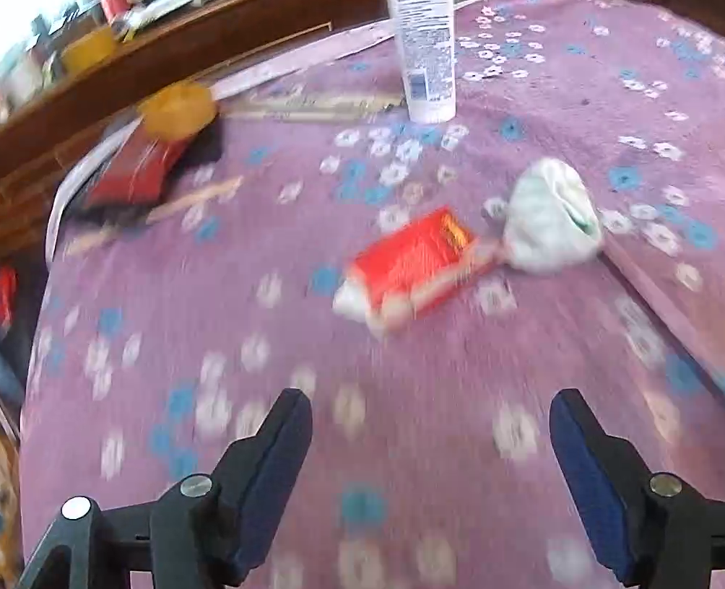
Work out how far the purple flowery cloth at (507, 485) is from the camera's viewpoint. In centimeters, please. The purple flowery cloth at (507, 485) sits about 18.3 centimeters away.
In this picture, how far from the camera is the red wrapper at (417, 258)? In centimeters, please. Roughly 25.4 centimeters from the viewpoint.
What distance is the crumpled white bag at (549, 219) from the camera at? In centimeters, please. Close to 22.6 centimeters.
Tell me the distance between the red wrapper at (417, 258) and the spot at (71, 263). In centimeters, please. Straight line: 33.3 centimeters.
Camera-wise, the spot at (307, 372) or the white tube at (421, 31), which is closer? The closer one is the spot at (307, 372).
